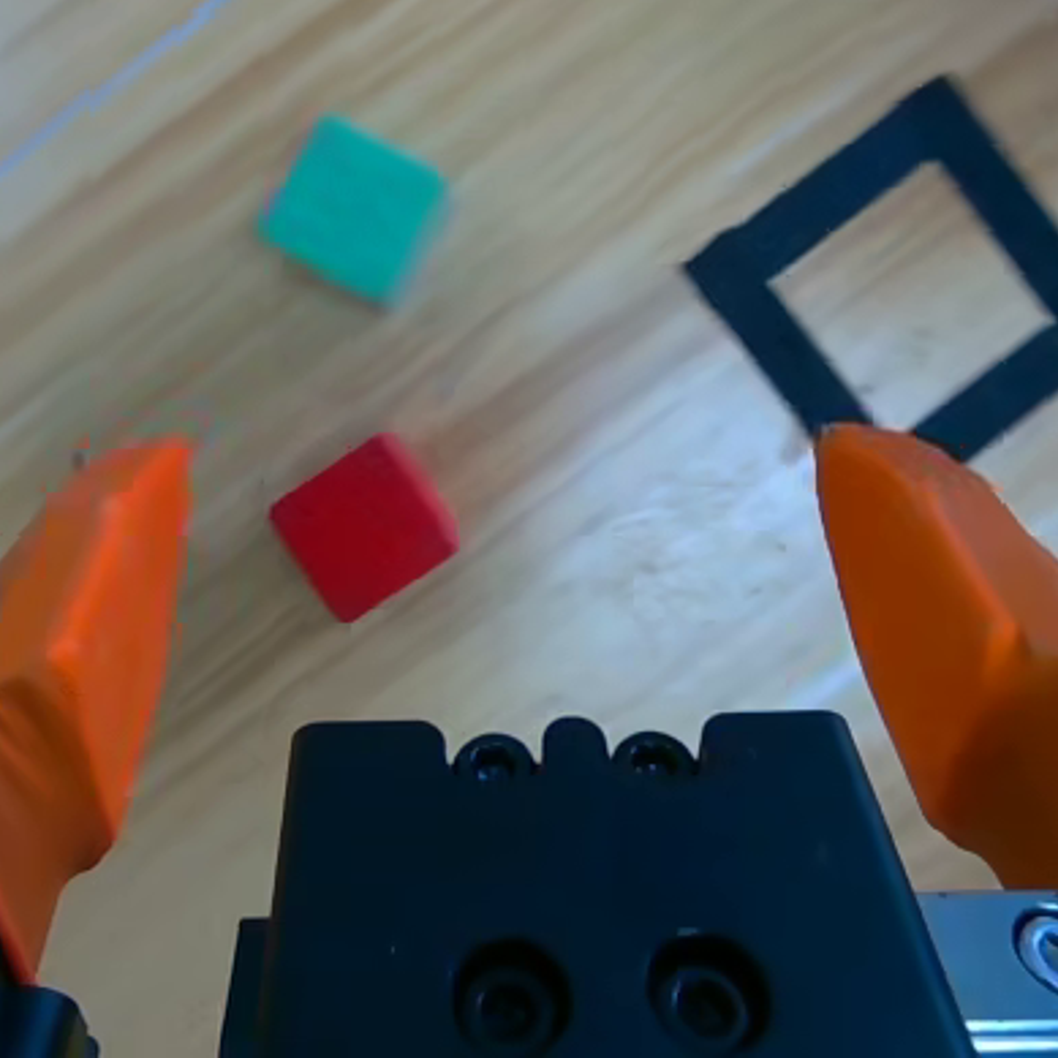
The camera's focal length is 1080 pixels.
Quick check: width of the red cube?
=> 4.3 cm
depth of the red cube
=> 29.9 cm
